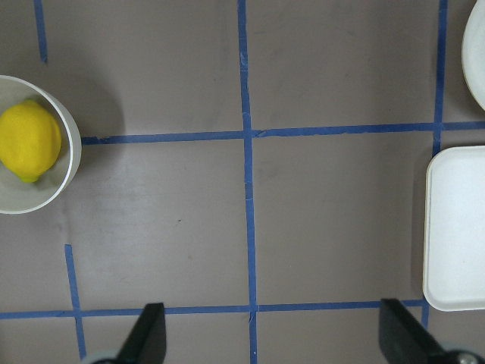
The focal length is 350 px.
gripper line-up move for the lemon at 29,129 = 25.2 cm to the left, 9.0 cm up
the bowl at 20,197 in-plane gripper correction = 28.3 cm to the left, 0.9 cm up
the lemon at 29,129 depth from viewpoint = 39.1 cm
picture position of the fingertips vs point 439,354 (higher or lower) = higher
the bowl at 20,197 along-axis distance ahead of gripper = 26.7 cm
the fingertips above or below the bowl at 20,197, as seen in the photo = below
